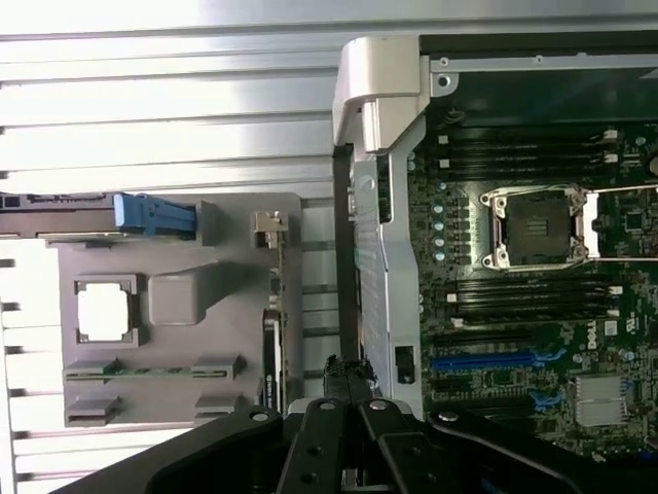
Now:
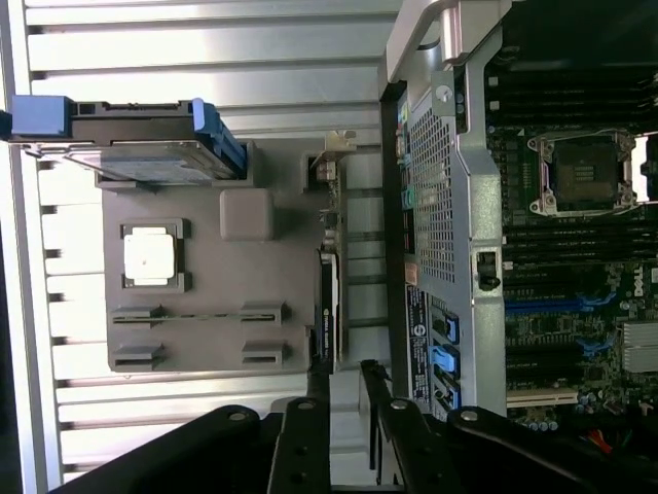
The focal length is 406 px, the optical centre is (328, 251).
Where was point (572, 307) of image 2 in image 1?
[524, 361]
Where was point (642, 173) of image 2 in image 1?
[593, 229]
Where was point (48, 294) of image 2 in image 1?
[6, 347]
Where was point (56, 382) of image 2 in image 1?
[13, 434]
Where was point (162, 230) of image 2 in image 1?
[117, 286]
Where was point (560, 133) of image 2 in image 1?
[513, 188]
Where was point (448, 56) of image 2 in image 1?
[370, 148]
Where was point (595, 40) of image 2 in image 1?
[539, 106]
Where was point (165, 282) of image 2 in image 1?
[119, 337]
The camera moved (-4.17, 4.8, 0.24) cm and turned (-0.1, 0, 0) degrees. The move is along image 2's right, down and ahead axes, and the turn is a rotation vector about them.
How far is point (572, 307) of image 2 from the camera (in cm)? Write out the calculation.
In image 1: (524, 361)
Lens distortion: small
Without the rotation = (524, 361) rotated by (0.1, 0, 0) degrees = (524, 360)
Shift in y = 360 - 307 = 53 px
Pixels from centre = 360 - 251 = 109 px
Depth = (focal length * move down - pixels from centre * move ahead) / shift = (406 * 4.8 - 109 * 0.24) / 53 = (1948.8 - 26.16) / 53 = 1922.64 / 53 = 36.3 cm
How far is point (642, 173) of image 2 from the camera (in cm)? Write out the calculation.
In image 1: (593, 229)
Lens distortion: small
Without the rotation = (593, 229) rotated by (0.1, 0, 0) degrees = (593, 228)
Shift in y = 228 - 173 = 55 px
Pixels from centre = 228 - 251 = -23 px
Depth = (focal length * move down - pixels from centre * move ahead) / shift = (406 * 4.8 - (-23) * 0.24) / 55 = (1948.8 - (-5.52)) / 55 = 1954.32 / 55 = 35.5 cm
